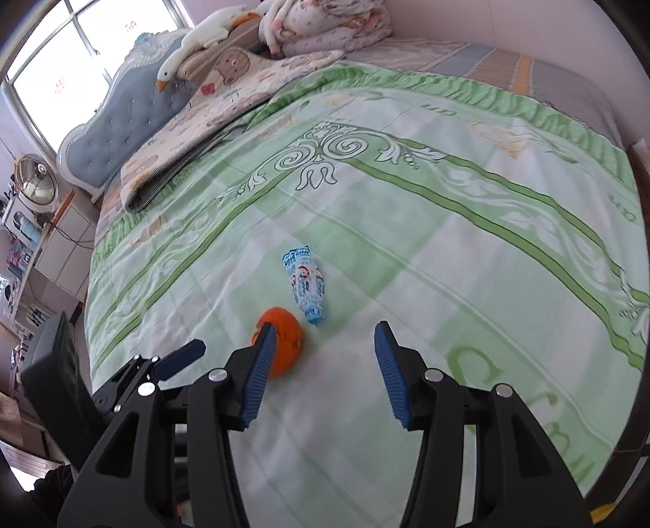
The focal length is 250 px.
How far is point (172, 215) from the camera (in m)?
0.410
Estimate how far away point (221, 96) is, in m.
0.888
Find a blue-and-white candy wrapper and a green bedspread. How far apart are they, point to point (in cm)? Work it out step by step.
Blue-and-white candy wrapper: pixel (308, 283), depth ~ 21.9 cm
Green bedspread: pixel (457, 211), depth ~ 23.1 cm
Difference across the image ~ 16.8 cm
Depth difference = 23.1 - 21.9 = 1.2 cm
Total distance = sqrt(difference across the image**2 + depth difference**2) = sqrt(16.8**2 + 1.2**2) = 16.8 cm
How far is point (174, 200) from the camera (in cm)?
44.7
